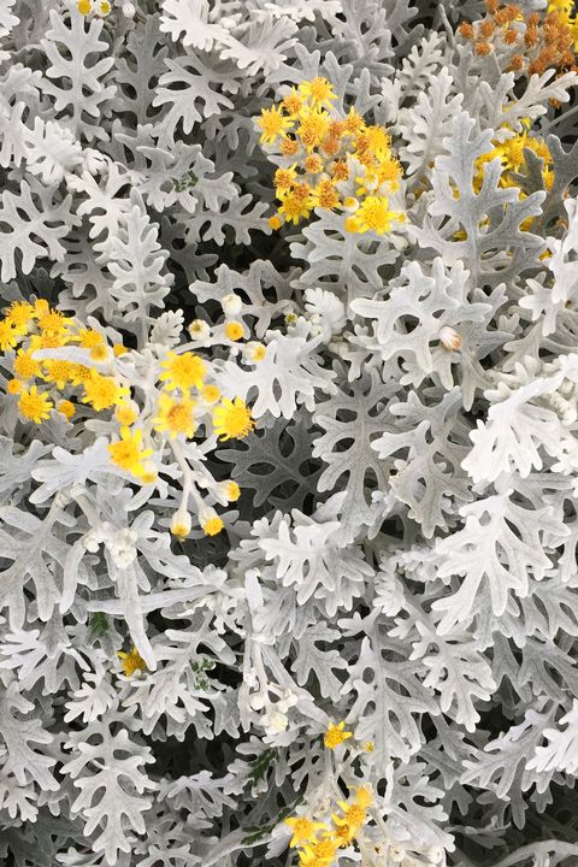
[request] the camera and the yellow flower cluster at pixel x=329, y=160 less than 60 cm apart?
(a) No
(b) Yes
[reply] b
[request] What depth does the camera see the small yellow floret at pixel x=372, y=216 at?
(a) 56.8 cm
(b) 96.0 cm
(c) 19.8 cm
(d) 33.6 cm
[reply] d
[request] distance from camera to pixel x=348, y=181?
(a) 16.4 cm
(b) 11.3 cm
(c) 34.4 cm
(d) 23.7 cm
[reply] c
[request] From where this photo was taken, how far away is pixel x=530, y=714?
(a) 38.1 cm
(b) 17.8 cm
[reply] a
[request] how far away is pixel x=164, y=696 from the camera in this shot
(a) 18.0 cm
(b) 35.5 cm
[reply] b
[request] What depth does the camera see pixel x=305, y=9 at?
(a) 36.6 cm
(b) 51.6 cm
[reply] a
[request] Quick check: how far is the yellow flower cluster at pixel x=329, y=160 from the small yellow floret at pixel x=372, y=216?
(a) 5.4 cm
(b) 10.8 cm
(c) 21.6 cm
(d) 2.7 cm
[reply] d
